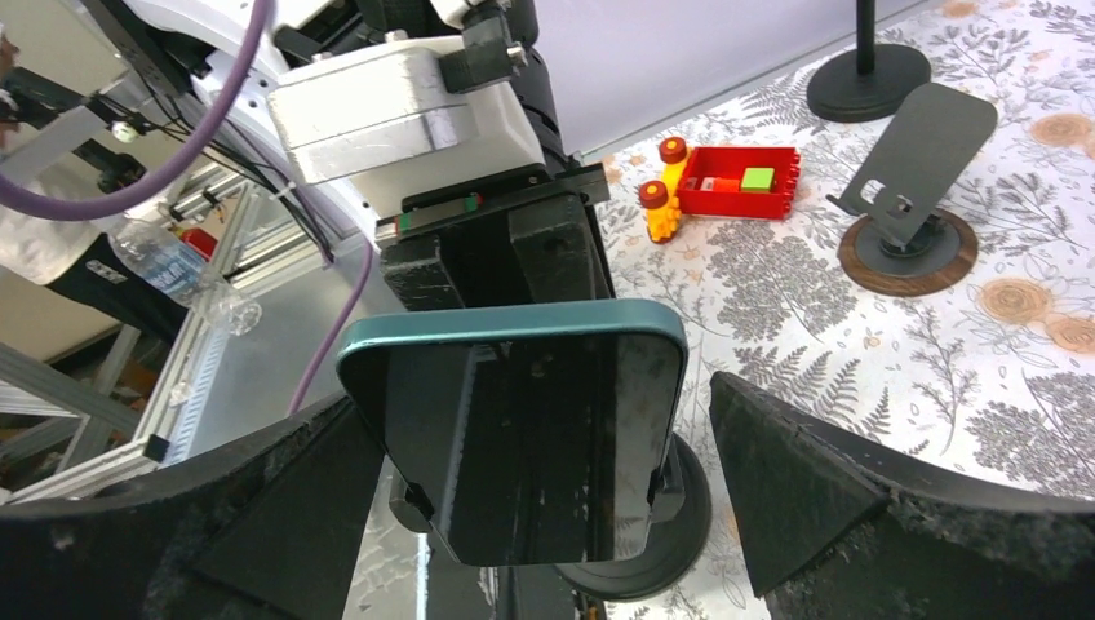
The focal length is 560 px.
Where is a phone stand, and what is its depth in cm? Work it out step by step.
Position in the image: (929, 158)
Edges: (891, 295), (922, 87)
Size in the image = √((922 − 891)² + (295 − 87)²) = 210 px
Real size ≈ 14.8 cm
Depth = focal length × real size / size in the image = 560 × 14.8 / 210 = 39.5 cm
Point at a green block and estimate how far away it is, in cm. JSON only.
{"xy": [758, 177], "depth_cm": 51.7}
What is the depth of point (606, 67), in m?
0.72
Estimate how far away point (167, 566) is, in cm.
6.4
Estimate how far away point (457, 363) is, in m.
0.11
